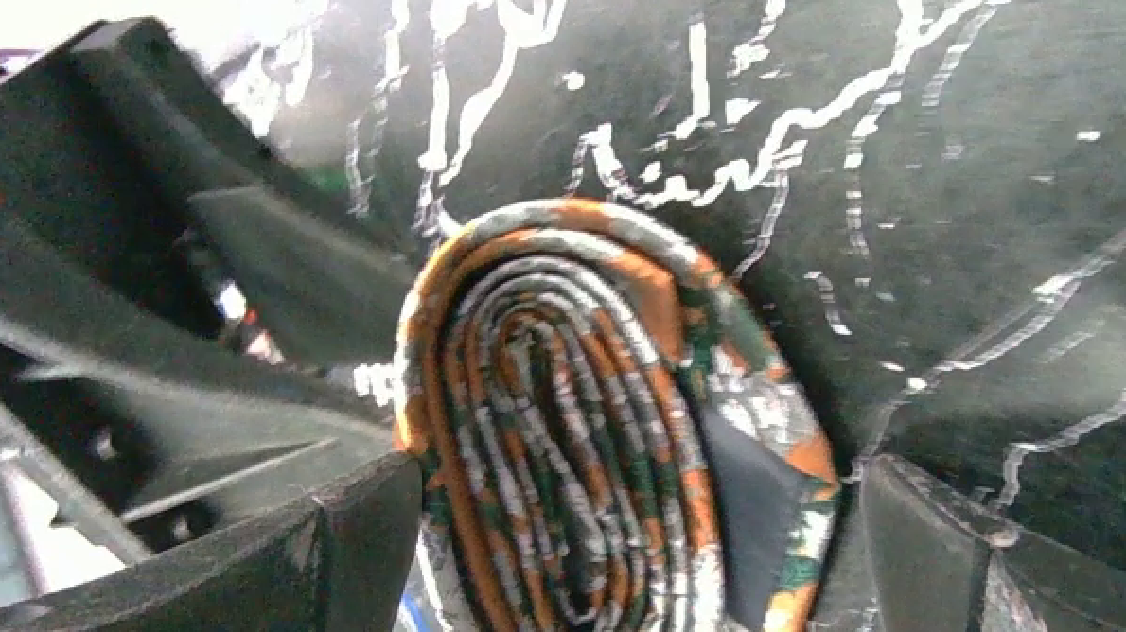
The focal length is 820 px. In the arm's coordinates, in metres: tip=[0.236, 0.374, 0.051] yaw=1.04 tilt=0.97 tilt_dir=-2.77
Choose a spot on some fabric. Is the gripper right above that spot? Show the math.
Fabric: at (581, 330)
Where the gripper would land: (748, 426)
Error right in the image ≈ -0.032 m
Error up in the image ≈ 0.017 m
Image right, in the arm's axes = (cos(yaw), sin(yaw)) = (cos(1.04), sin(1.04)) = (0.506, 0.862)
Image up, in the arm's axes = (-sin(yaw), cos(yaw)) = (-0.862, 0.506)
Move = error right * image right + error up * image up = -0.032 * (0.506, 0.862) + 0.017 * (-0.862, 0.506) = (-0.031, -0.019) m
Goal = tip + move = (0.236, 0.374) + (-0.031, -0.019) = (0.205, 0.355) m
Distance to move = sqrt((-0.031)^2 + (-0.019)^2) = 0.036 m
Lined up (within 0.02 m)? 0.036 >= 0.02, so no
